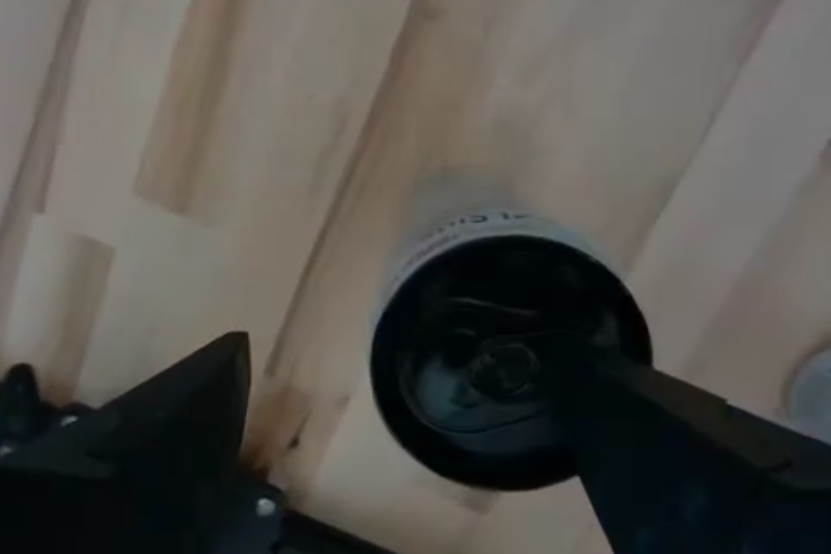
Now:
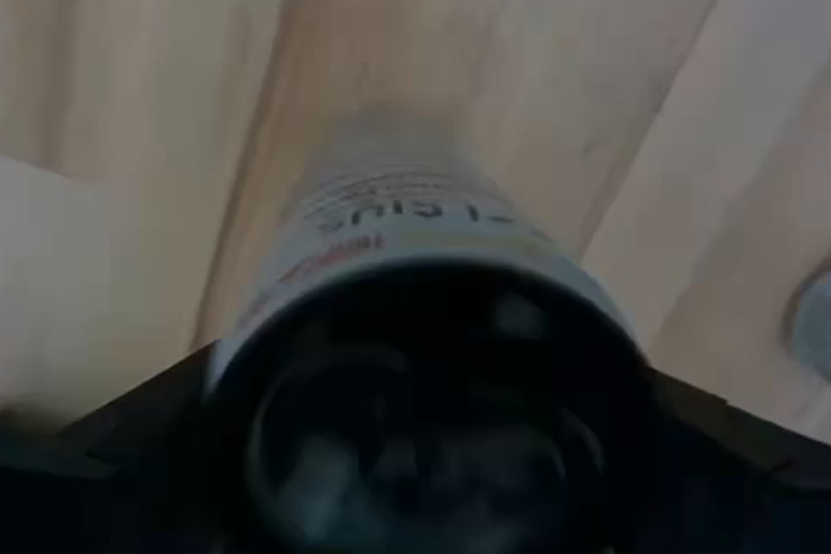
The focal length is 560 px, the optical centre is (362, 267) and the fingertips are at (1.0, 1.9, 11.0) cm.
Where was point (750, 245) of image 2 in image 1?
[750, 322]
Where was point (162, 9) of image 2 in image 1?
[283, 99]
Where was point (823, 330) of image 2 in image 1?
[812, 402]
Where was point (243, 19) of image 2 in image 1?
[341, 107]
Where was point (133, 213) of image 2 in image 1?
[239, 254]
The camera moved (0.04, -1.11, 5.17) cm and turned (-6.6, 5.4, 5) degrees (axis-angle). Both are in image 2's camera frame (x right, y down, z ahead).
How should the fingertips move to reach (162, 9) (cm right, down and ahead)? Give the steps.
Match in image 1: (283, 99)
Lens distortion: small
Without the rotation = (283, 99) rotated by (6.6, -5.4, -5) degrees = (205, 32)
Parallax in x = 205 − 162 = 43 px
Pixels from centre = 205 − 362 = -157 px
Depth = (focal length × move right − pixels from centre × move ahead) / parallax = (560 × 0.04 − (-157) × 5.17) / 43 = (22.4 − (-811.69)) / 43 = 834.09 / 43 = 19.4 cm
Right of the camera = (x − centre x) × depth / focal length = (162 − 362) × 19.4 / 560 = -6.9 cm
Down from the camera = (y − centre y) × depth / focal length = (9 − 267) × 19.4 / 560 = -8.9 cm
From the fingertips = (right, down, depth) − fingertips = (-6.9, -8.9, 19.4) − (1.0, 1.9, 11.0) = (-7.9, -10.8, 8.4) cm
Between the fingers? no
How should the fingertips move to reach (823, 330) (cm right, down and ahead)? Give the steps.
Match in image 1: (812, 402)
Lens distortion: small
Without the rotation = (812, 402) rotated by (6.6, -5.4, -5) degrees = (731, 295)
Parallax in x = 731 − 823 = -92 px
Pixels from centre = 731 − 362 = 369 px
Depth = (focal length × move right − pixels from centre × move ahead) / parallax = (560 × 0.04 − 369 × 5.17) / (-92) = (22.4 − 1907.73) / (-92) = -1885.33 / (-92) = 20.5 cm
Right of the camera ≈ 17.1 cm
Down from the camera ≈ 2.3 cm
From the fingertips = (right, down, depth) − fingertips = (17.1, 2.3, 20.5) − (1.0, 1.9, 11.0) = (16.1, 0.4, 9.5) cm
Between the fingers? no
